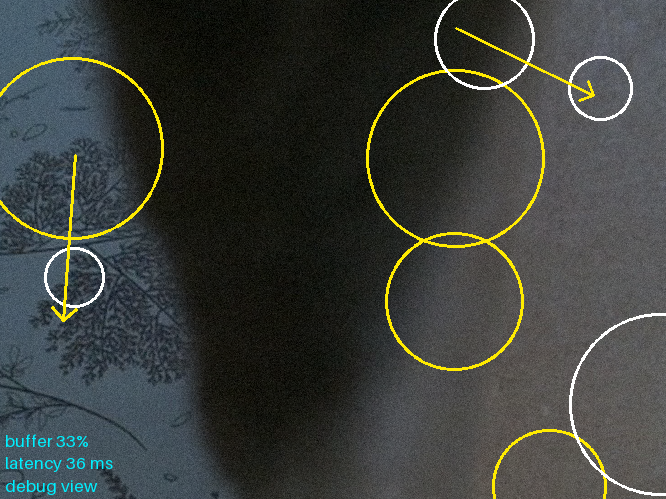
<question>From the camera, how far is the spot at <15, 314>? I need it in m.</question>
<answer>0.185</answer>
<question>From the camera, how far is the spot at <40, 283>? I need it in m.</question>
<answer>0.191</answer>
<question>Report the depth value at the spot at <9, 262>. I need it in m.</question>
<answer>0.195</answer>
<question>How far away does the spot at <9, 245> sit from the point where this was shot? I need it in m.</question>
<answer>0.198</answer>
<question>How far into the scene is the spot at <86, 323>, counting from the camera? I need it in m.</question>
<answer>0.185</answer>
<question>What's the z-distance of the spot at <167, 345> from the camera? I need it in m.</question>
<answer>0.182</answer>
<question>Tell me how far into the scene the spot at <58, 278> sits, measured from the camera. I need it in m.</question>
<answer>0.192</answer>
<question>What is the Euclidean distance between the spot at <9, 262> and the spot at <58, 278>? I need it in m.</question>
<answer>0.016</answer>
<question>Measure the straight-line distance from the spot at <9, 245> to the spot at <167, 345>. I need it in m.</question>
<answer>0.058</answer>
